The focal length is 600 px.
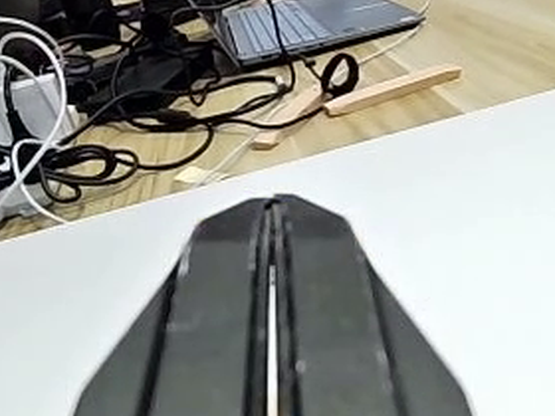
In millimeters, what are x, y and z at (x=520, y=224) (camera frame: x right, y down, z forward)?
(136, 9, 340)

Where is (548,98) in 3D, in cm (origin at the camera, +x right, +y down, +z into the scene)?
(21.0, -8.6, 46.6)

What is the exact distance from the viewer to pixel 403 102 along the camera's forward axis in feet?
1.78

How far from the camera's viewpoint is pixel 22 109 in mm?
563

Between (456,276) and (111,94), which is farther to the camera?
(111,94)

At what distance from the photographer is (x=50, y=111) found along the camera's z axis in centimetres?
56.7

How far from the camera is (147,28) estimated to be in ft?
2.77

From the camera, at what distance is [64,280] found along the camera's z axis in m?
0.40

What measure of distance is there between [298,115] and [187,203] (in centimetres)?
16.1

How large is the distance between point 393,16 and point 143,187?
422 mm

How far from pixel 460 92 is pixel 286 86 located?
191 mm

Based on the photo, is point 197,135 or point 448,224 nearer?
point 448,224

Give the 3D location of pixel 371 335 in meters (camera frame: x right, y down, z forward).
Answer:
(0.010, 0.014, 0.067)

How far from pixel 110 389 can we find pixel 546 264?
0.29 metres

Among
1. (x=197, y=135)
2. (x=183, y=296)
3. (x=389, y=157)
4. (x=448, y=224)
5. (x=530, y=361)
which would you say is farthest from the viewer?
(x=197, y=135)

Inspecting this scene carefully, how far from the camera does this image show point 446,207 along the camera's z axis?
0.37 m

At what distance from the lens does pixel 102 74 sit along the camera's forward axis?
0.79m

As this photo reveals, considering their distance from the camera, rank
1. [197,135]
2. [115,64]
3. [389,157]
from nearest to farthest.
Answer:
1. [389,157]
2. [197,135]
3. [115,64]

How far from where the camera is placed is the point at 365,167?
1.428 feet

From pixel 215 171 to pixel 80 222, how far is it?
0.12 m

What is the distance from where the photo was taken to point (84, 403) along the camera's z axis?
0.06m

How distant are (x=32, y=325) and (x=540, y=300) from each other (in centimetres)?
27.9

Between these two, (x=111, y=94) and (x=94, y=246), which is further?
(x=111, y=94)
